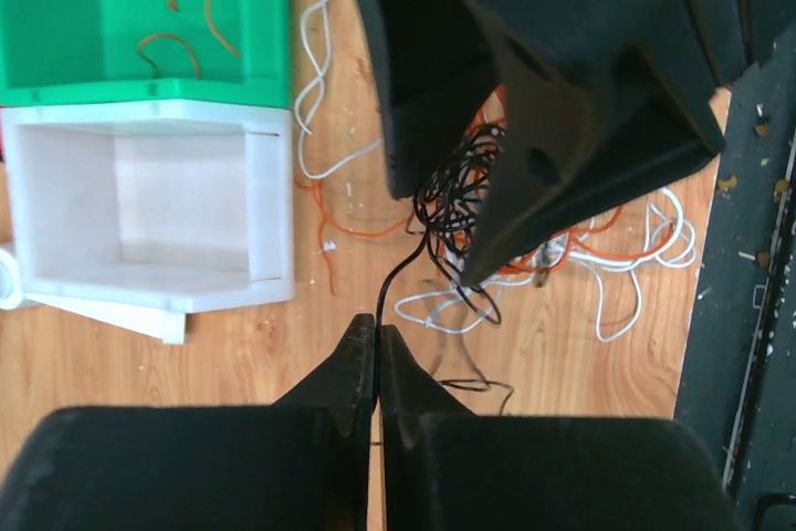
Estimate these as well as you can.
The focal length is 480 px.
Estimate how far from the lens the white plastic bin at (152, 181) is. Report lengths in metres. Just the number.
0.365
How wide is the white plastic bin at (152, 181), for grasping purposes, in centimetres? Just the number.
11.7
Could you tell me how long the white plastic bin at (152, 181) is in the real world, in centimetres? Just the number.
18.5
